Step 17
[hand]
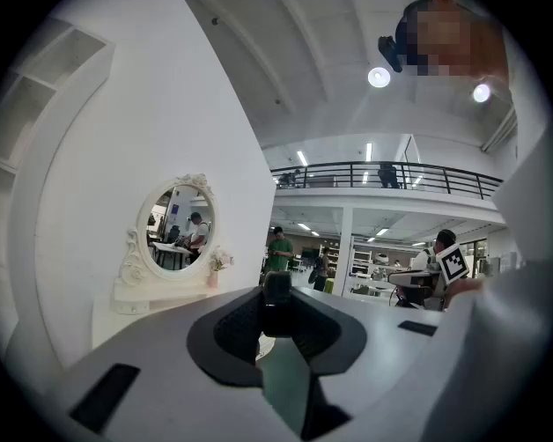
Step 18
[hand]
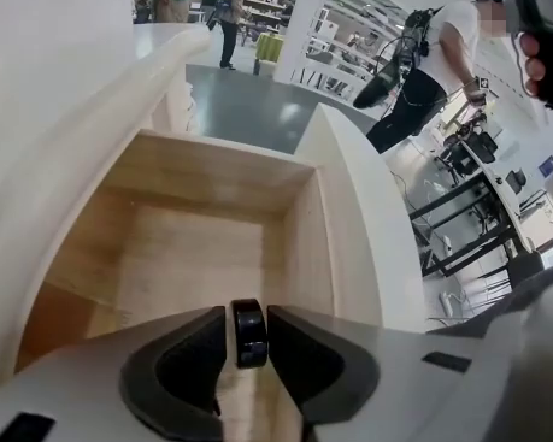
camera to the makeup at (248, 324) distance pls 9 cm
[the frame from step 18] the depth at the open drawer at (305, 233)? 14 cm
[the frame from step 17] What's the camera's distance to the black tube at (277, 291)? 9 cm
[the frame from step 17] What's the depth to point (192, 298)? 69 cm
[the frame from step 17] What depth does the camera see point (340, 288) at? 255 cm
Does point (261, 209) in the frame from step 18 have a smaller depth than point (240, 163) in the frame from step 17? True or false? true
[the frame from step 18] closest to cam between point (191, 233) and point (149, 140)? point (149, 140)
